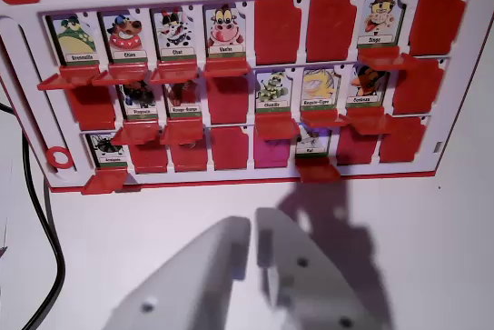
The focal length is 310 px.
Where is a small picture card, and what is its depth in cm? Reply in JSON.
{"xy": [223, 22], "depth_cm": 19.0}
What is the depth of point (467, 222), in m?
0.243
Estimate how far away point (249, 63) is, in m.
0.203
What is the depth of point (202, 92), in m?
0.212
